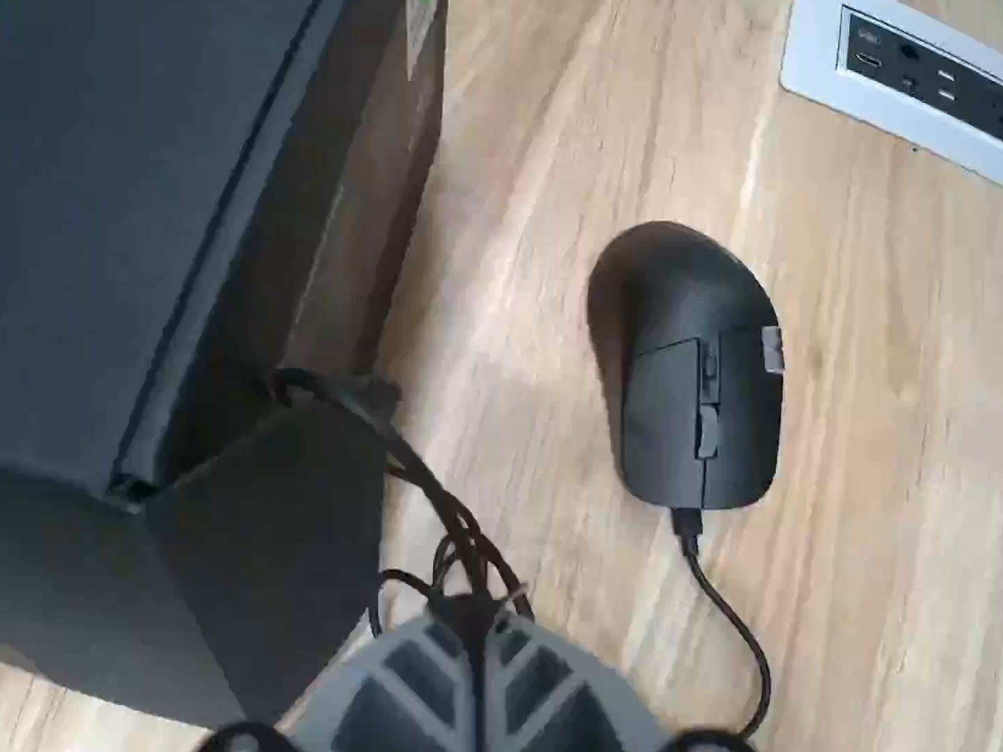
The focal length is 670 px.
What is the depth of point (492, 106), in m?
0.31
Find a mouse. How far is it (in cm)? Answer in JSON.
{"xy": [683, 369], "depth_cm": 23.9}
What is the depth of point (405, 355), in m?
0.27
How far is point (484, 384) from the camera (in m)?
0.27
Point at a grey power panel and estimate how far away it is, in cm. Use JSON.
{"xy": [968, 107], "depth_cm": 34.3}
